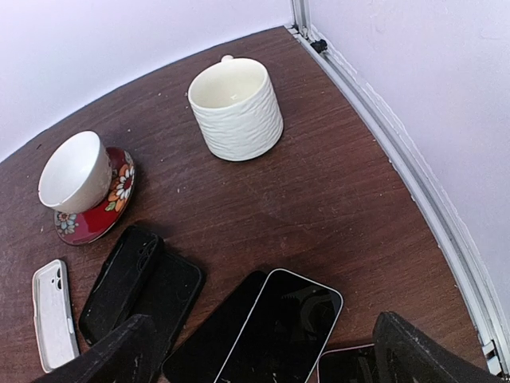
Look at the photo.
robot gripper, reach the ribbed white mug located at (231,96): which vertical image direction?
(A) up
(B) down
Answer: A
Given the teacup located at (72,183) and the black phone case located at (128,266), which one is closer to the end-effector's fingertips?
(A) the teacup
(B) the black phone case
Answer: B
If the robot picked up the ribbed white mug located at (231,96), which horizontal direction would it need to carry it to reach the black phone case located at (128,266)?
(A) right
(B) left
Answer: B
